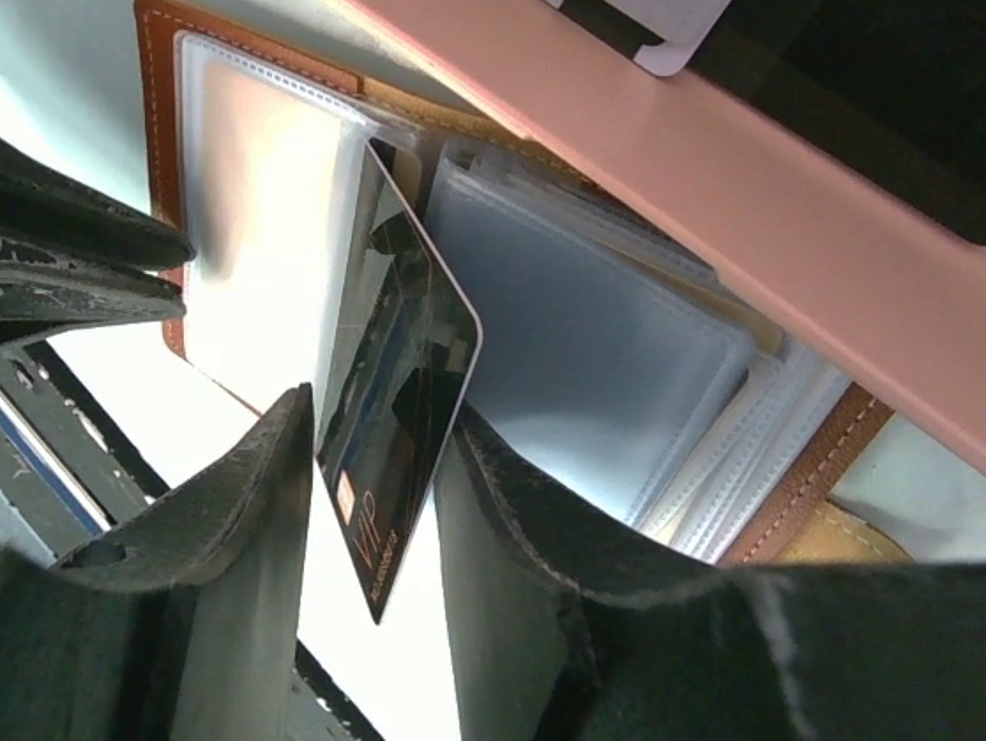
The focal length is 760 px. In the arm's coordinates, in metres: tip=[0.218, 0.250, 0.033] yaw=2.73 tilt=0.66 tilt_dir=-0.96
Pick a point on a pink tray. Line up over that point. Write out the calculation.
Pink tray: pixel (981, 342)
Going straight down, the gripper lands at: (372, 403)
Offset right in the picture: about 0.083 m
Offset up in the picture: about 0.047 m
Picture right, in the arm's axes = (cos(yaw), sin(yaw)) = (cos(2.73), sin(2.73)) = (-0.916, 0.400)
Picture up, in the arm's axes = (-sin(yaw), cos(yaw)) = (-0.400, -0.916)
Move = offset right * picture right + offset up * picture up = 0.083 * (-0.916, 0.400) + 0.047 * (-0.400, -0.916) = (-0.095, -0.010) m
New position = tip + move = (0.218, 0.250) + (-0.095, -0.010) = (0.123, 0.240) m
Distance to move = sqrt((-0.095)^2 + (-0.010)^2) = 0.096 m
Already lined up (within 0.02 m)? 0.096 >= 0.02, so no
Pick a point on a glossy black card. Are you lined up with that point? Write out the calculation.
Glossy black card: pixel (409, 324)
Going straight down, the gripper lands at: (372, 403)
Offset right in the picture: about 0.007 m
Offset up in the picture: about 0.021 m
Picture right, in the arm's axes = (cos(yaw), sin(yaw)) = (cos(2.73), sin(2.73)) = (-0.916, 0.400)
Picture up, in the arm's axes = (-sin(yaw), cos(yaw)) = (-0.400, -0.916)
Move = offset right * picture right + offset up * picture up = 0.007 * (-0.916, 0.400) + 0.021 * (-0.400, -0.916) = (-0.015, -0.016) m
New position = tip + move = (0.218, 0.250) + (-0.015, -0.016) = (0.203, 0.234) m
Distance to move = sqrt((-0.015)^2 + (-0.016)^2) = 0.022 m
Lined up (within 0.02 m)? 0.022 >= 0.02, so no
